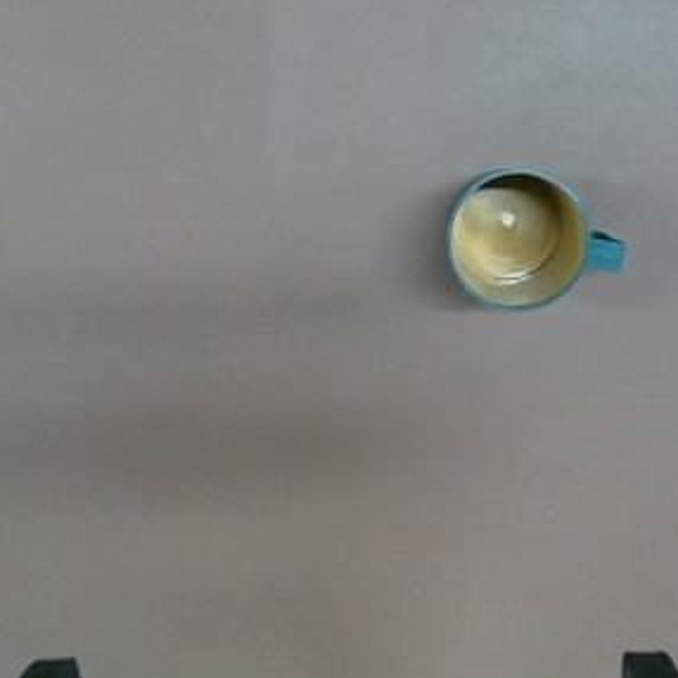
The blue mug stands 3.7 centimetres high.
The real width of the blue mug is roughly 9.2 centimetres.
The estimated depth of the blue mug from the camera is 61.3 centimetres.
